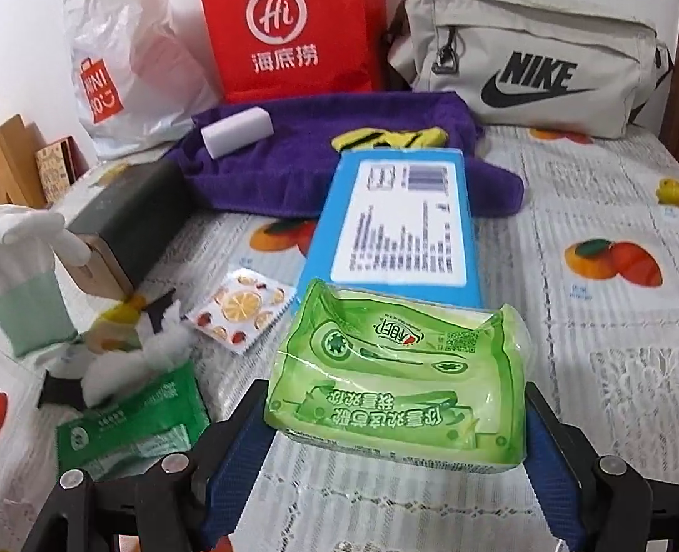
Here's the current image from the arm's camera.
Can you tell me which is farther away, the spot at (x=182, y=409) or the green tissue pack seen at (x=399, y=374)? spot at (x=182, y=409)
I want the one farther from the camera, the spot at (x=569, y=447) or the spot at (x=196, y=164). spot at (x=196, y=164)
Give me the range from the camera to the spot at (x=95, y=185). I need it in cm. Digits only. 49.2
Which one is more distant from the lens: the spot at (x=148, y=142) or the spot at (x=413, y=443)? spot at (x=148, y=142)
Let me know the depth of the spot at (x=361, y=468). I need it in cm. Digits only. 16.9
